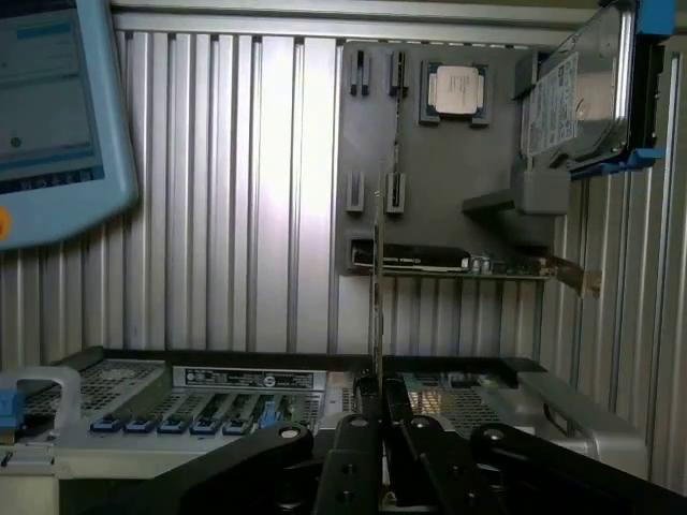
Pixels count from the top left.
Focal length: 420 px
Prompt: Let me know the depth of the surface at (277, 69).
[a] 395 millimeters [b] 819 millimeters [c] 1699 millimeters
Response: [a]

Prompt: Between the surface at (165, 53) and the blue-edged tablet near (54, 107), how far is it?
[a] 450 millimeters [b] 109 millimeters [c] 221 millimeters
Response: [b]

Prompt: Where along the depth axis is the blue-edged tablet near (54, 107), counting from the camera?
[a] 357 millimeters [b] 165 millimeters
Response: [a]

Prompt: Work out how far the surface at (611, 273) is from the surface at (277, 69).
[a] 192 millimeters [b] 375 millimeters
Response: [b]

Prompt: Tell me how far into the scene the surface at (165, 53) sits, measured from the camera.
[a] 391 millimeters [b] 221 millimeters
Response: [a]

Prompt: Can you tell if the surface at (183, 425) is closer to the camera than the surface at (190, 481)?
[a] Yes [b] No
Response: [b]

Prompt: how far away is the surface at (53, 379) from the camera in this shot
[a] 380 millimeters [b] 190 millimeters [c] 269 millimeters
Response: [c]

